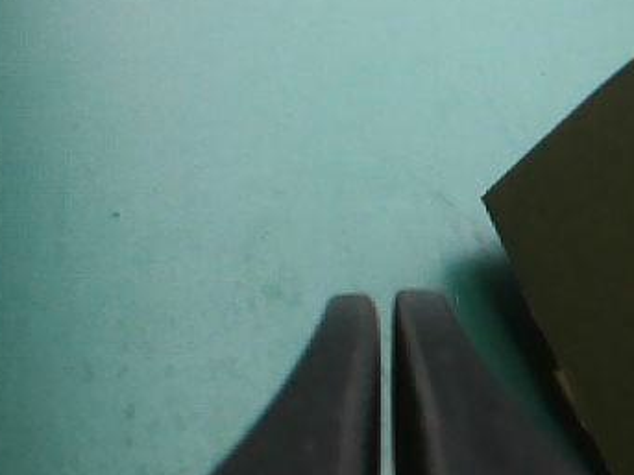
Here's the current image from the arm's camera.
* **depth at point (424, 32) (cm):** 48.5
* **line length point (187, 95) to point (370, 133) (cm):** 8.9
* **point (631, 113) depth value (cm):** 29.9
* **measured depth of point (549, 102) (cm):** 47.0
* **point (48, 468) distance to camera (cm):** 32.7
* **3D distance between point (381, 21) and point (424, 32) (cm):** 2.4
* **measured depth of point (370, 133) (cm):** 43.6
